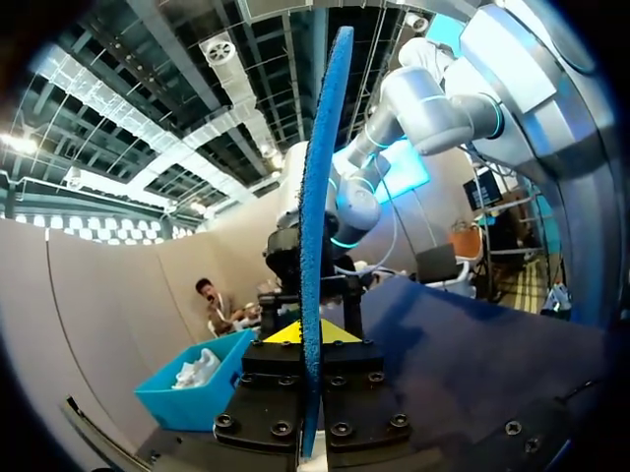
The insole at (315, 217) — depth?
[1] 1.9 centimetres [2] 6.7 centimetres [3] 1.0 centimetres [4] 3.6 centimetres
2
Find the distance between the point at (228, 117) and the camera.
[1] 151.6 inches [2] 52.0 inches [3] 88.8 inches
1
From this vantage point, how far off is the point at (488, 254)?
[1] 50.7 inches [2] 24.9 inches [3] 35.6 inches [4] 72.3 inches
1
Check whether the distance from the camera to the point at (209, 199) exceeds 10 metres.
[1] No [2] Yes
1
